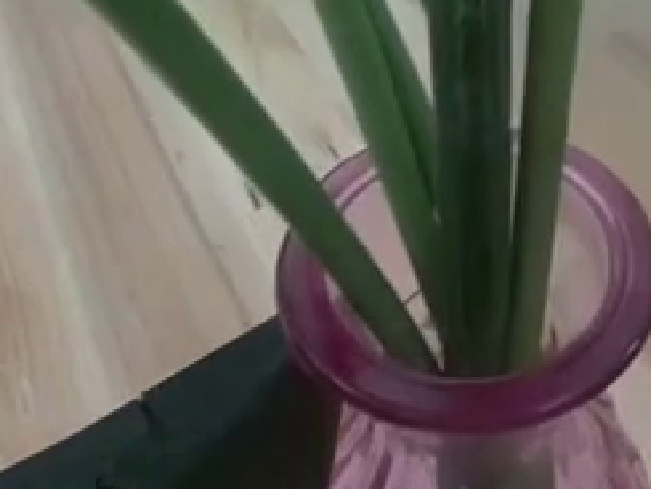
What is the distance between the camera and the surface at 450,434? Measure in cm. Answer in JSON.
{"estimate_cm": 7.8}

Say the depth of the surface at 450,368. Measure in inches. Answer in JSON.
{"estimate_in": 3.5}

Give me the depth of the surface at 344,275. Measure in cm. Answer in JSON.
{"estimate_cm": 7.8}

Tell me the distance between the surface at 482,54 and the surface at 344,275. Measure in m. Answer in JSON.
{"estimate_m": 0.023}

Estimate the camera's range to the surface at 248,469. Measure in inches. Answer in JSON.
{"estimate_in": 3.0}

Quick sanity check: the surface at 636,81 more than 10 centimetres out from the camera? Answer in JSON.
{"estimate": true}

